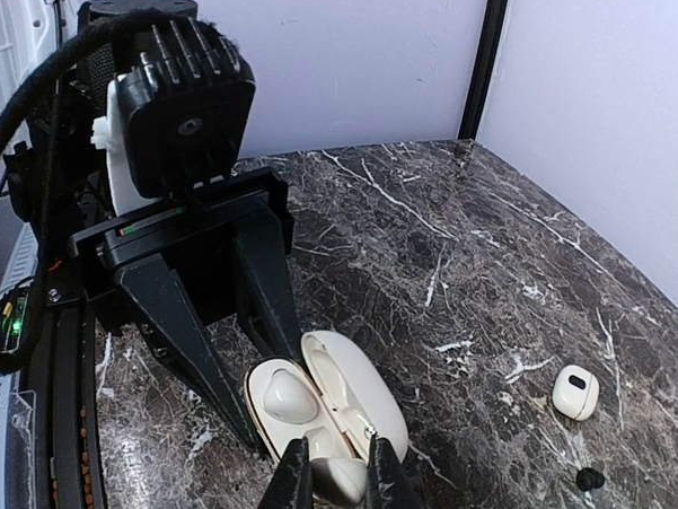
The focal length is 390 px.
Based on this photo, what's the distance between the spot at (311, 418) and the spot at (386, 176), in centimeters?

51.3 cm

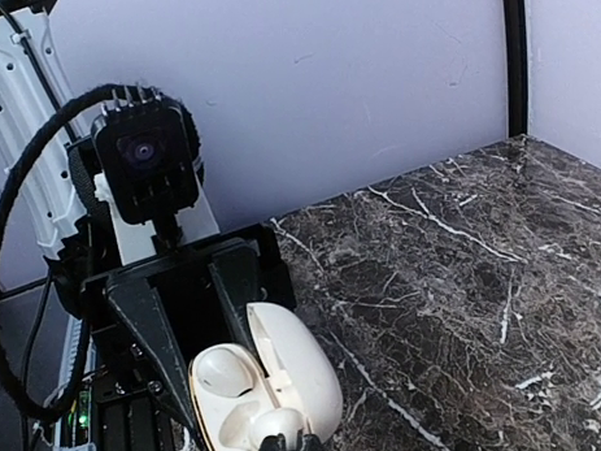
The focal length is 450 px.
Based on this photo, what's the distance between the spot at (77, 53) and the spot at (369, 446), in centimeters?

58.1 cm

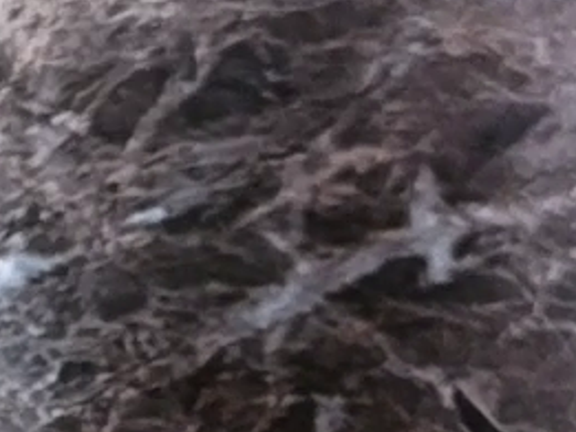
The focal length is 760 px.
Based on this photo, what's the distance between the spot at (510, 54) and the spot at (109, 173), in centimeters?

5.1 cm

